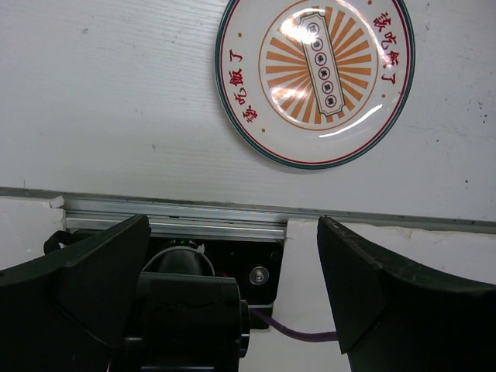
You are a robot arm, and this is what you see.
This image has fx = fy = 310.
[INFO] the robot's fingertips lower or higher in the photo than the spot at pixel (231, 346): higher
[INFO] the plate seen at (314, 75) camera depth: 26.7 cm
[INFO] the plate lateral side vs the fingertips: right
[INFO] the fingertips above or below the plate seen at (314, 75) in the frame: below
